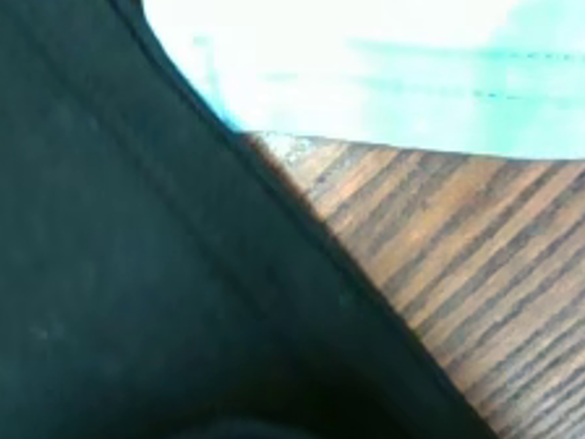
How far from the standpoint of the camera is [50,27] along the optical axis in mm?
152

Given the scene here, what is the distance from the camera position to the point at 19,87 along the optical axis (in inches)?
6.08

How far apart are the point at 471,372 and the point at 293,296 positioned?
0.110 ft

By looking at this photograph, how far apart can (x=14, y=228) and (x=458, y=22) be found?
8.5 cm

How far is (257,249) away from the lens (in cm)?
15.5

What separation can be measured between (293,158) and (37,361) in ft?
0.21

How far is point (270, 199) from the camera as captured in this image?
6.00 inches

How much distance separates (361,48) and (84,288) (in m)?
0.07

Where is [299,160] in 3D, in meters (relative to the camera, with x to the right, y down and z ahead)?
(0.000, -0.010, 0.155)

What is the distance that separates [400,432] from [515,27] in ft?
0.23

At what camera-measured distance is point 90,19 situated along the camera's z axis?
0.495 feet

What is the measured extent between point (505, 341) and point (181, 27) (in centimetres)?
7.8

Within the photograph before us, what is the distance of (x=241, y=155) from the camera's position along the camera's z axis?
0.500 ft

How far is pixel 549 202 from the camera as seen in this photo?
0.503 ft

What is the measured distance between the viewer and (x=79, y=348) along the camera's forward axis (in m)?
0.16

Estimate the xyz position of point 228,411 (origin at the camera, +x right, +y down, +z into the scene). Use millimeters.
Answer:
(-12, 37, 162)

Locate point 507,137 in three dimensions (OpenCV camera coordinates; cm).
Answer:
(3.3, -1.3, 14.9)

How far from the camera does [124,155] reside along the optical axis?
0.507 ft
